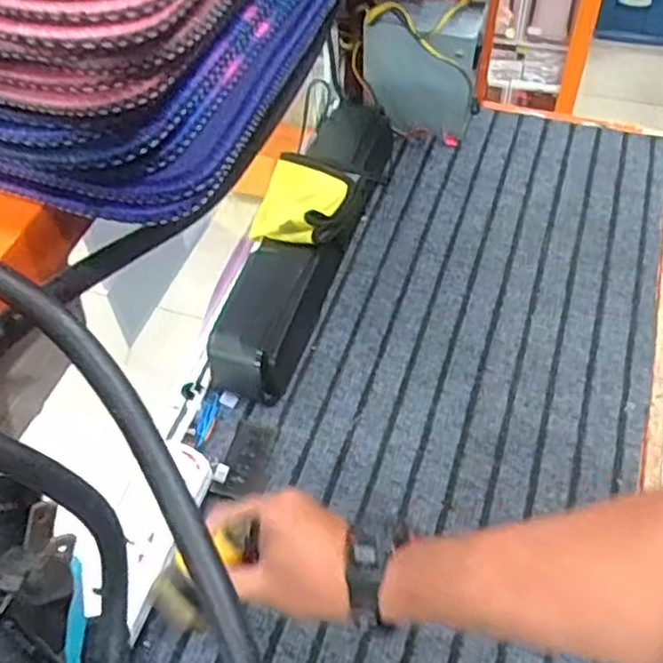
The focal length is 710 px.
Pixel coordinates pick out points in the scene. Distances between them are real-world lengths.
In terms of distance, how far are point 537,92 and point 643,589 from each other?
1.379 m

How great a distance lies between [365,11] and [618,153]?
0.388 meters

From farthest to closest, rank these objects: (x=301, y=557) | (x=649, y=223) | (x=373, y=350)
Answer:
(x=649, y=223) > (x=373, y=350) > (x=301, y=557)

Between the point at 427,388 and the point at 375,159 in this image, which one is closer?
the point at 427,388

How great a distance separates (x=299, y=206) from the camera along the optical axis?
0.763m

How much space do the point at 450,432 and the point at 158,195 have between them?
0.583m

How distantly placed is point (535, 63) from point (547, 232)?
2.555ft

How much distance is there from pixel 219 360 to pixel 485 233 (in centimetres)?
38.1

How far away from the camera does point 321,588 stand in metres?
0.468

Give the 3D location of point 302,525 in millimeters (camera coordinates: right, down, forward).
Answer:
(-20, 133, 486)

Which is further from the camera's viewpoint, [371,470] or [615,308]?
[615,308]

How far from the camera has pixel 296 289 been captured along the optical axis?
0.730m

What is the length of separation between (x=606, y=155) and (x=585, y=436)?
1.491 feet

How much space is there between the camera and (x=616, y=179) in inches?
36.52

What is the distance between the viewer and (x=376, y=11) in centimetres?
88.3

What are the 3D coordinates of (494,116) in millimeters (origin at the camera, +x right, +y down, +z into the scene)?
(231, -303, 1005)

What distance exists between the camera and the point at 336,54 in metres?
0.914

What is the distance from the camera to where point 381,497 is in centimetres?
65.5

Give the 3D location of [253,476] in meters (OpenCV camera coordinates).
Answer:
(-0.074, 0.137, 0.672)

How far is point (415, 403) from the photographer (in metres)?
0.719

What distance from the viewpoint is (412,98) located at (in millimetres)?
965

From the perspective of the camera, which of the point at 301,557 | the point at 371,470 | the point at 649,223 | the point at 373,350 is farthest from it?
the point at 649,223

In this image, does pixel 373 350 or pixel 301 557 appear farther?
pixel 373 350
